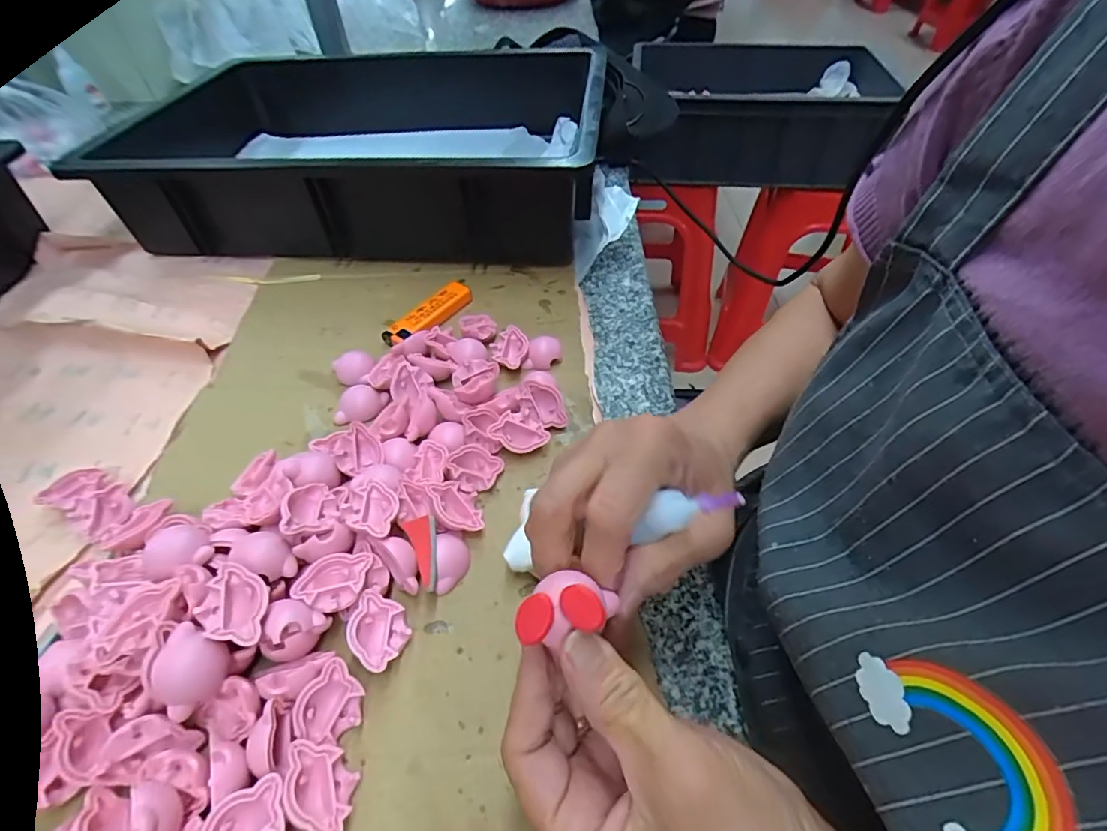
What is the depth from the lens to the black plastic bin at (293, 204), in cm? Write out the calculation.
Edge pixels: (51, 166), (593, 166)
Physical span parallel to the image plane ≈ 52.7 cm
Span in the image = 593 − 51 = 542 px
Focal length ≈ 540 px
Distance = focal length × physical span / span in the image = 540 × 52.7 / 542 = 52.5 cm
